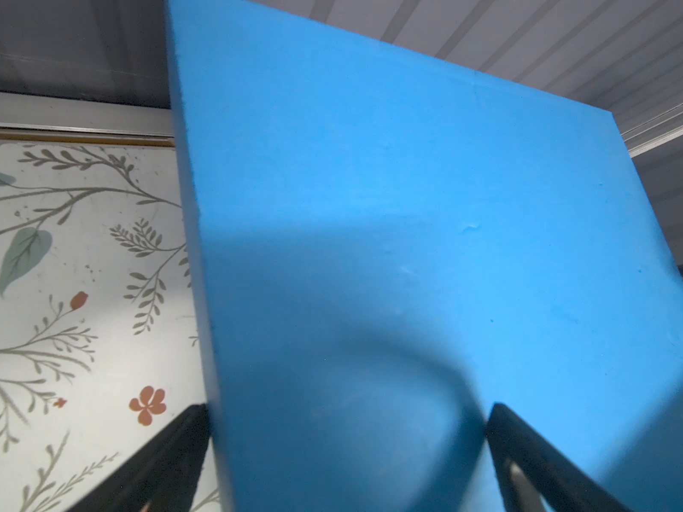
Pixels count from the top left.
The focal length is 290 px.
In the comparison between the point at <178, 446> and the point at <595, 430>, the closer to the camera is the point at <178, 446>.
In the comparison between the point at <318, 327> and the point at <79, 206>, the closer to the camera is the point at <318, 327>.
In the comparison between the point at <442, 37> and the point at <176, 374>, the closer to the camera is the point at <176, 374>.
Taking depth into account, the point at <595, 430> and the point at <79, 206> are 28.0 cm apart.
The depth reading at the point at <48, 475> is 13.2 cm.
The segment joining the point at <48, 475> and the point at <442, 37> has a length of 33.9 cm.
